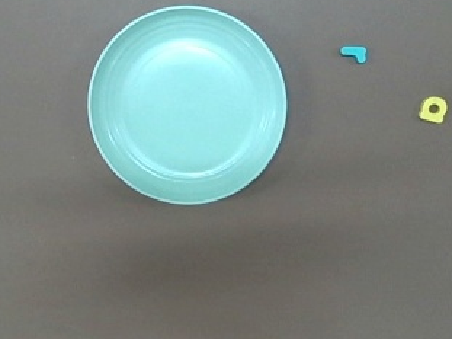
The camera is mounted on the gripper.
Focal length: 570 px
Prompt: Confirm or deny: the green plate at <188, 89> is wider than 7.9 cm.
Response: yes

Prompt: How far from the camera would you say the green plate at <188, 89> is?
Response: I'd estimate 57.3 cm.

